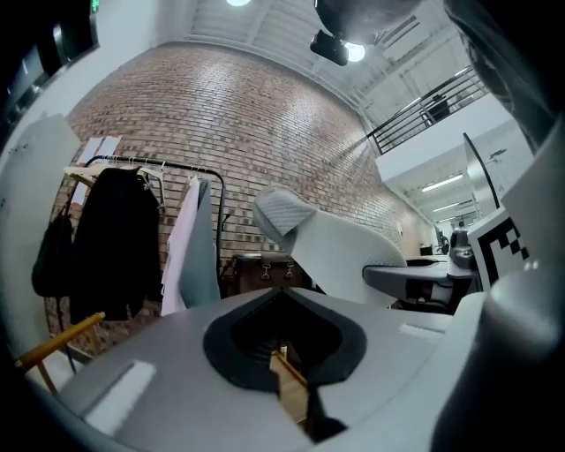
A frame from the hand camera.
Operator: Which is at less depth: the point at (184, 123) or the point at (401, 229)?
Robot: The point at (184, 123).
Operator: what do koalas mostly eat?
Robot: koalas mostly eat eucalyptus leaves.
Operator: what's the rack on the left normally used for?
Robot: hanging up clothes
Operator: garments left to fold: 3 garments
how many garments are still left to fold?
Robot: there are 3 garments left to fold.
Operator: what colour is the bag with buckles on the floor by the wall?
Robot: dark brown
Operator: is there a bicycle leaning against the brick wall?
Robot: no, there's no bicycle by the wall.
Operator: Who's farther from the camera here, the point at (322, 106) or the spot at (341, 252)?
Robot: The point at (322, 106).
